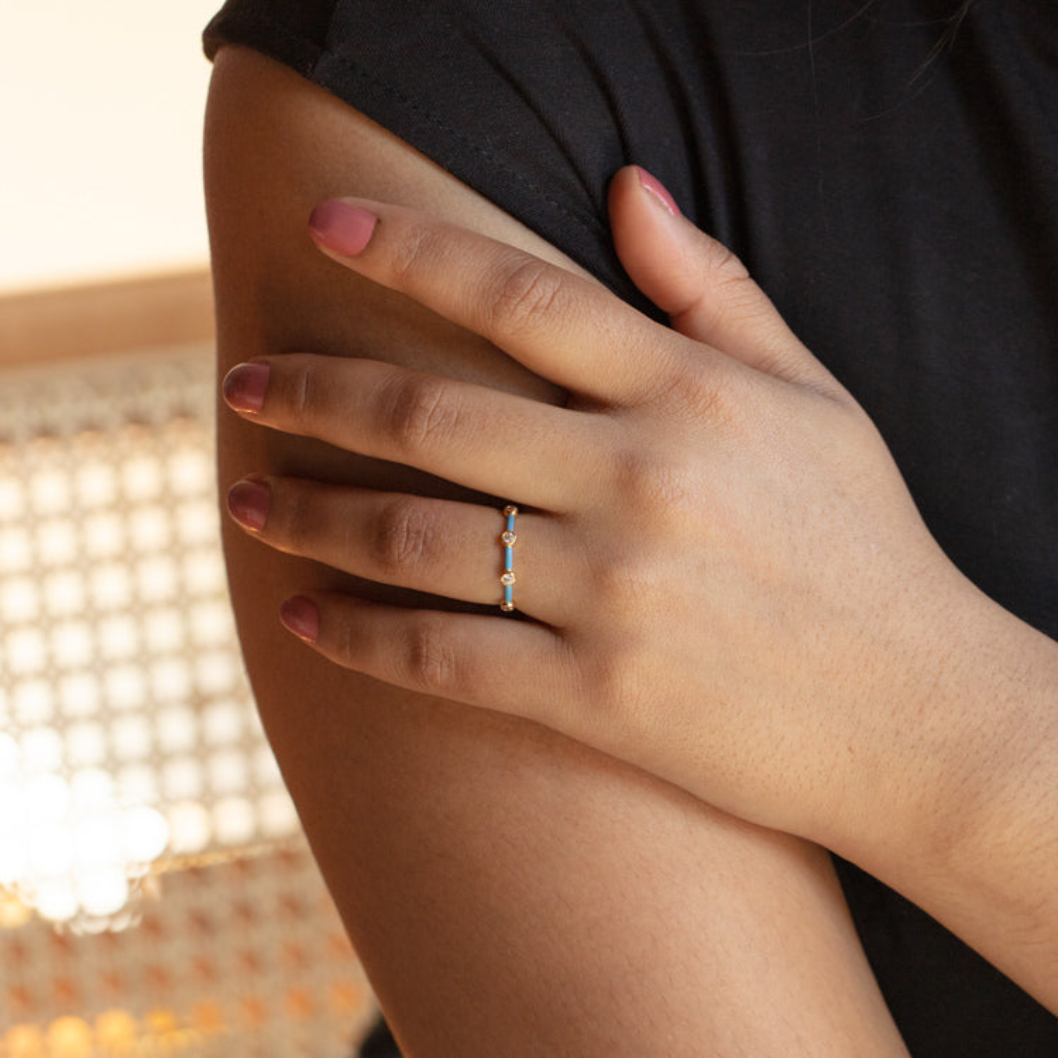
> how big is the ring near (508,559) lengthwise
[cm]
1.9 cm
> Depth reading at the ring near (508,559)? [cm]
29.1 cm
